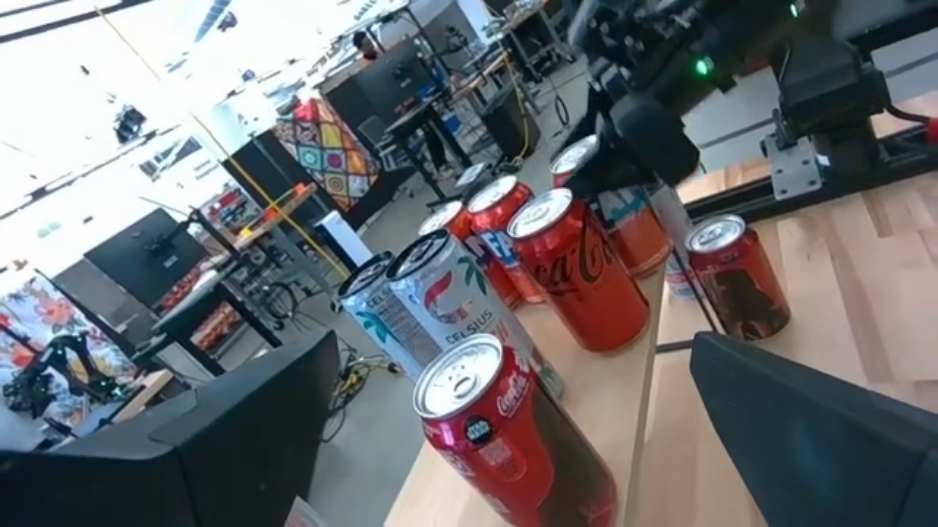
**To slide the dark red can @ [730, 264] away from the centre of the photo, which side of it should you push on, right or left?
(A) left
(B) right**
A

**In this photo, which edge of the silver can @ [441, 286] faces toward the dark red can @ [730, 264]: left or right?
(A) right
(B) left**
A

